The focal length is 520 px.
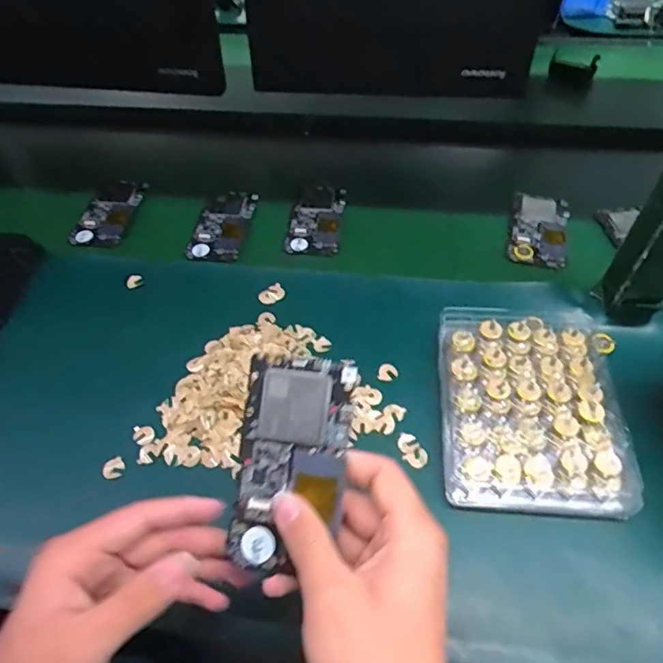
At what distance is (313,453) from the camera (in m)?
0.307

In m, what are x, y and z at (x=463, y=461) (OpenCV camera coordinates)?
(0.106, 0.105, 0.421)

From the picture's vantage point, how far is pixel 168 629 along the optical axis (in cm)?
63.6

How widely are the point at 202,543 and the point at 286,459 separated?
0.079 meters

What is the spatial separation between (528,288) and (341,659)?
40.3cm

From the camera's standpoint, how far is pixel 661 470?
1.497 ft

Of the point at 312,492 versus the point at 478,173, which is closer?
the point at 312,492

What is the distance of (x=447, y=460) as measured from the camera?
428 millimetres

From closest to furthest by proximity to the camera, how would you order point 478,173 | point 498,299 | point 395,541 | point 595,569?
point 395,541 → point 595,569 → point 498,299 → point 478,173

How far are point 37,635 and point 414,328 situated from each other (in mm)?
372

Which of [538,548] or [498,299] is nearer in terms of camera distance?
[538,548]

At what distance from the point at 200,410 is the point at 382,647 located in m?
0.279

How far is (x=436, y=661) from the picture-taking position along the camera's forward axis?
0.236 metres

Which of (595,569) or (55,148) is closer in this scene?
(595,569)

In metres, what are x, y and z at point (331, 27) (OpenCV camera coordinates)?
(0.000, -0.443, 0.762)

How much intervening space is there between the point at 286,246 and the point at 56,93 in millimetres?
440

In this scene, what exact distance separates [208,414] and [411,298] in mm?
227

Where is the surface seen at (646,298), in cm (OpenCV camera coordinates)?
(29.3, -3.1, 48.5)

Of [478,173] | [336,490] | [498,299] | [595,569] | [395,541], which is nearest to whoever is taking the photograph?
[395,541]

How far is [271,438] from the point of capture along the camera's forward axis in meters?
0.312

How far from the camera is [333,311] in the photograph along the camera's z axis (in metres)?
0.540

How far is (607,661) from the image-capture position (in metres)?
0.352

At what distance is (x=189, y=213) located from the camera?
2.091ft
